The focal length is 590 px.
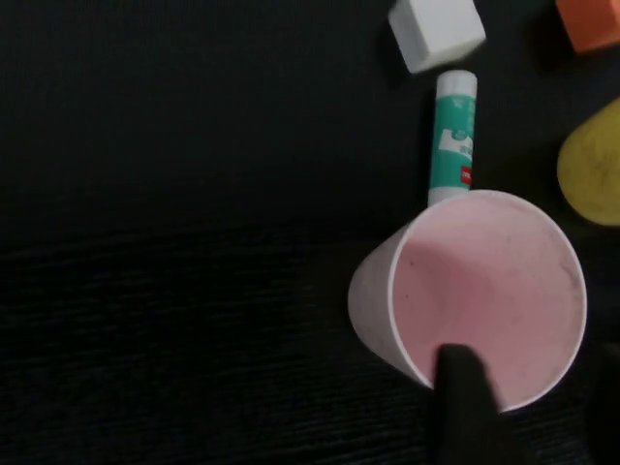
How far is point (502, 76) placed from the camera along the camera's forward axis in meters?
0.34

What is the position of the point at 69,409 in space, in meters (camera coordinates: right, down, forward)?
(-0.104, 0.073, 0.253)

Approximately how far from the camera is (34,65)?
0.28 m

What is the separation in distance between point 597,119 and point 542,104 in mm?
50

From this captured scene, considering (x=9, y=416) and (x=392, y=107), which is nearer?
(x=9, y=416)

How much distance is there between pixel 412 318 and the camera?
0.940 ft

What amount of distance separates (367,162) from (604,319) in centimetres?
15.4

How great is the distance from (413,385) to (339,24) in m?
0.20

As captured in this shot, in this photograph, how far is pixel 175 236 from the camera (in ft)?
0.92

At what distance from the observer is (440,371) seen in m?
0.10

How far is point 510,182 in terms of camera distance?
0.33 meters

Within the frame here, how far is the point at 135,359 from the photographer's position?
0.26m

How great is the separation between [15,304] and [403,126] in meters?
0.21

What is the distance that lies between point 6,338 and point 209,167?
0.12 metres

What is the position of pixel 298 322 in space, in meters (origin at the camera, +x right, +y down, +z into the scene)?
(-0.006, 0.040, 0.283)

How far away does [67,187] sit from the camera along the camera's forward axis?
0.897ft

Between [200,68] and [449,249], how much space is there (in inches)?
6.08

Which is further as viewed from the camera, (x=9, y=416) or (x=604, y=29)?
(x=604, y=29)

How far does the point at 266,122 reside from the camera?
0.992 feet

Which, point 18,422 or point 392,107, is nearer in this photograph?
point 18,422

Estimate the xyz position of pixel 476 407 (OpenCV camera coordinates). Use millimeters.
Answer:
(25, 25, 89)
